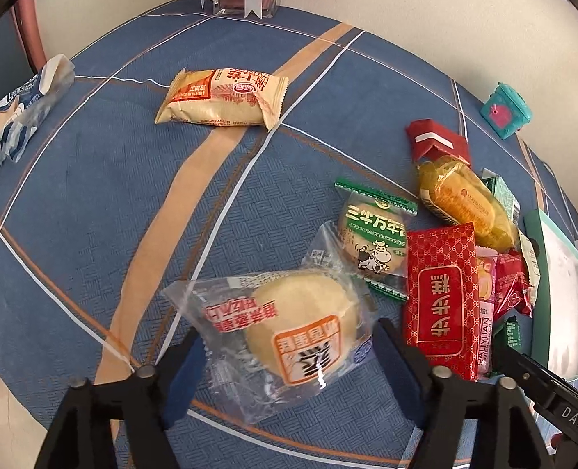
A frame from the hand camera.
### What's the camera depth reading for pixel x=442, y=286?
5.6 inches from the camera.

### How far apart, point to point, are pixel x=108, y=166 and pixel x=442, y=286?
roughly 10.5 inches

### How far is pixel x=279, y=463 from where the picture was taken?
Maybe 4.2 inches.

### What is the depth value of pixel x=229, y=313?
It's about 3.8 inches away.

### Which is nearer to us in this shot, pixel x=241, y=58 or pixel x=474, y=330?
Pixel x=474, y=330 sits closer.

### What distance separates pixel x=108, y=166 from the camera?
Depth: 6.4 inches.

